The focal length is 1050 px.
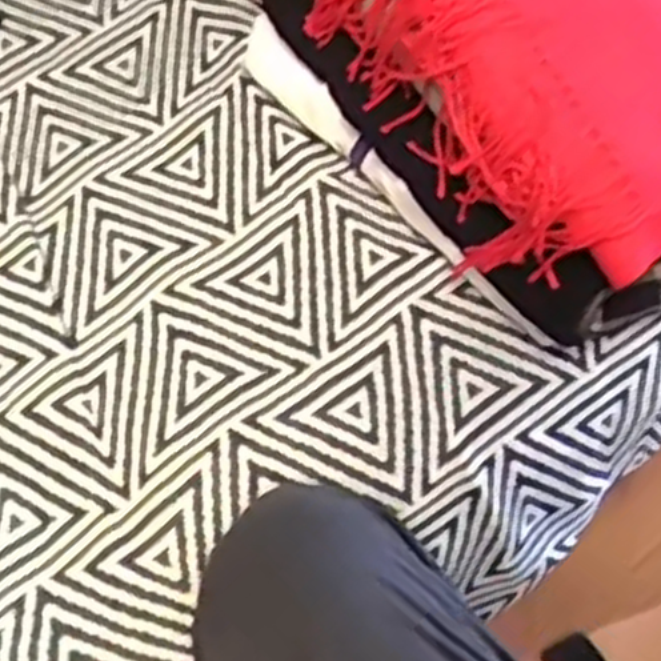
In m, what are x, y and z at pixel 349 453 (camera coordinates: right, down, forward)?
(0.012, 0.076, 0.649)

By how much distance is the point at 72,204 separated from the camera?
0.75 m

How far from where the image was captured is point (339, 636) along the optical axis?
0.50m

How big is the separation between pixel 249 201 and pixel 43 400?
19.6cm

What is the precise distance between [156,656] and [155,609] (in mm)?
26

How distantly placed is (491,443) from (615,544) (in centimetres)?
40.1

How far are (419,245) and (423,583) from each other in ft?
0.85

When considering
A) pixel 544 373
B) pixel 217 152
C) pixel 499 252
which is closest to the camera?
pixel 499 252

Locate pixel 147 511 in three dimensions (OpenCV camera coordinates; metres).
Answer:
(-0.108, 0.106, 0.624)

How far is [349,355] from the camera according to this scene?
67.1 centimetres

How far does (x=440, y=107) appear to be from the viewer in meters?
0.62

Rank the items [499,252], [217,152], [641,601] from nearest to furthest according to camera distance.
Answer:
1. [499,252]
2. [217,152]
3. [641,601]

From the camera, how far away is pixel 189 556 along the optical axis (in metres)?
0.62

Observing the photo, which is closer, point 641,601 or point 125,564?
point 125,564

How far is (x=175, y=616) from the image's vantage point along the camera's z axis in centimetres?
60.8

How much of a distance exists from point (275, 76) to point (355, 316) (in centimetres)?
19.0

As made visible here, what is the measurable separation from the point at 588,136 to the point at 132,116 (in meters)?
0.37

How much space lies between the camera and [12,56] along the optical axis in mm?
807

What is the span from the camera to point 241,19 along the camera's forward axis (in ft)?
2.64

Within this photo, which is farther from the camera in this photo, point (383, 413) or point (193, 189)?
point (193, 189)

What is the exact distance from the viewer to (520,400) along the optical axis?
0.68 m

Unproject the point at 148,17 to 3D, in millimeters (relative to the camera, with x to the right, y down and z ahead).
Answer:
(-143, -246, 814)

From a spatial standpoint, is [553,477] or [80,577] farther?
[553,477]
